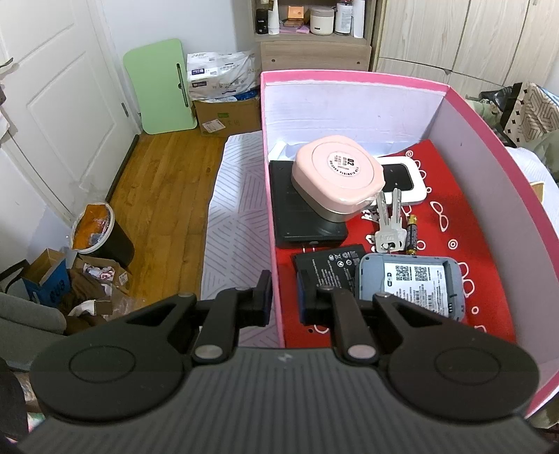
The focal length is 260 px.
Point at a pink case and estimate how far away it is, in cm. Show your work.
Position in the image: (336, 177)
Edges: (305, 145), (366, 206)
Size in the image = √((366 − 305)² + (206 − 145)²) = 86 px
Real size ≈ 7.3 cm
Depth = focal length × real size / size in the image = 260 × 7.3 / 86 = 22.1 cm
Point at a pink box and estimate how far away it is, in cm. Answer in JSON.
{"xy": [381, 111], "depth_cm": 25.2}
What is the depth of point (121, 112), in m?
1.268
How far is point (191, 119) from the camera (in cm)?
144.1
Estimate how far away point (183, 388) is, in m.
0.046
